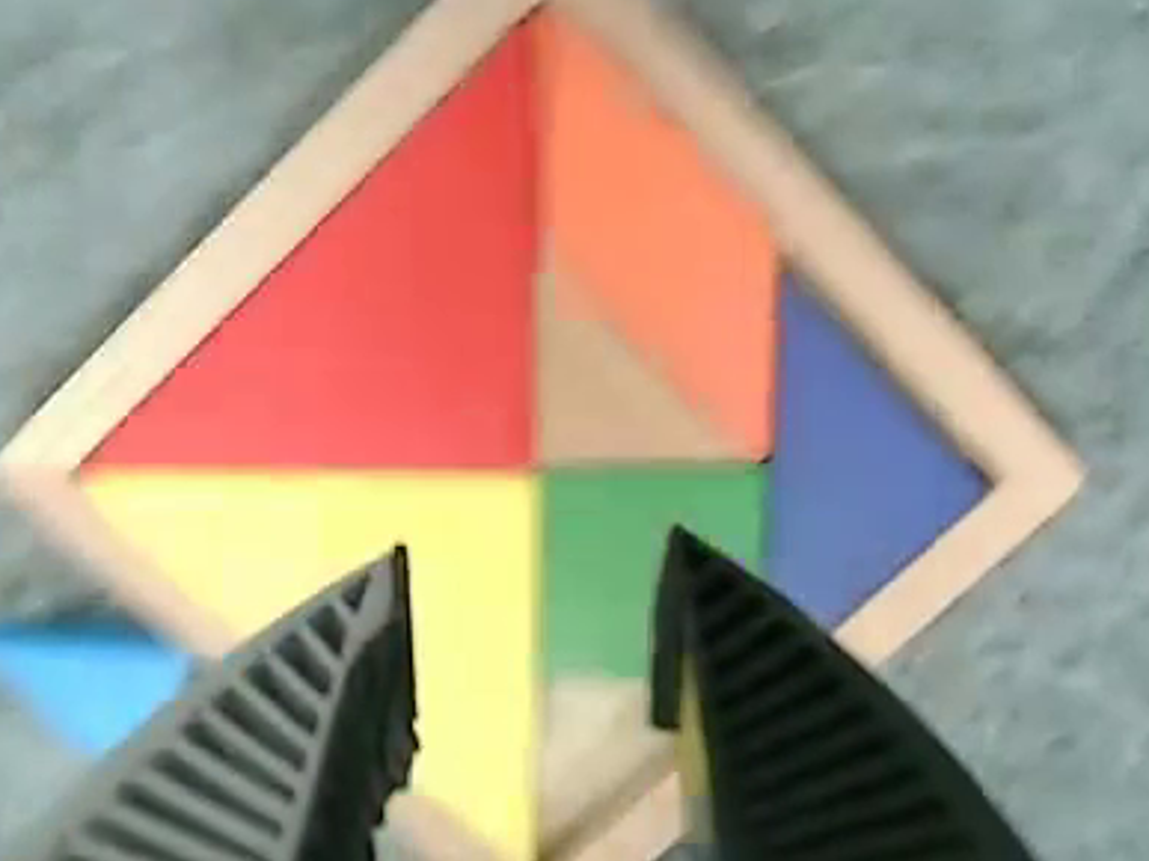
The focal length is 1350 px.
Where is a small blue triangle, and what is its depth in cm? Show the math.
Position in the image: (90, 675)
Edge pixels: (32, 710), (115, 621)
Size in pixels = √((115 − 32)² + (710 − 621)²) = 122 px
Real size ≈ 1.8 cm
Depth = focal length × real size ÷ size in pixels = 1350 × 1.8 ÷ 122 = 19.9 cm
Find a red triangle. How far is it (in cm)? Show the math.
Position in the image: (381, 354)
Edge pixels: (304, 243), (528, 465)
Size in pixels = √((528 − 304)² + (465 − 243)²) = 315 px
Real size ≈ 4.6 cm
Depth = focal length × real size ÷ size in pixels = 1350 × 4.6 ÷ 315 = 19.7 cm
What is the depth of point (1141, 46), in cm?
19.2
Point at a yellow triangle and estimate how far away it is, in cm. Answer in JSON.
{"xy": [247, 541], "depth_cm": 20.3}
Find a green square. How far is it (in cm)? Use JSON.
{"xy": [610, 518], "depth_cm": 20.4}
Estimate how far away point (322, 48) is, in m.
0.19
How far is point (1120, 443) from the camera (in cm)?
21.0
